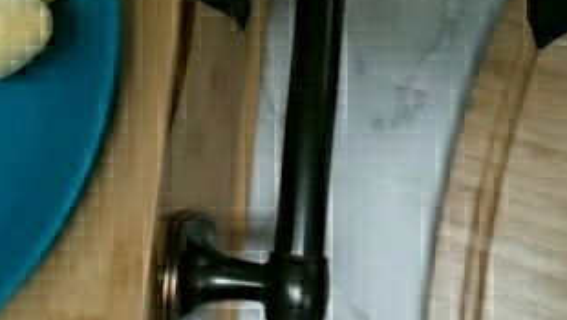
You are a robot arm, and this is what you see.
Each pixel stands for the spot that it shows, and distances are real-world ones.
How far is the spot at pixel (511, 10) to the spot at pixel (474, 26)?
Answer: 2 cm
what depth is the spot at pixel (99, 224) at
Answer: 20 cm
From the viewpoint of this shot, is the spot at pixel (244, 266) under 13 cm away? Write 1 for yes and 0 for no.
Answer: 0
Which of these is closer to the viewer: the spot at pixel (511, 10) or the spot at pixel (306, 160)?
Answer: the spot at pixel (306, 160)
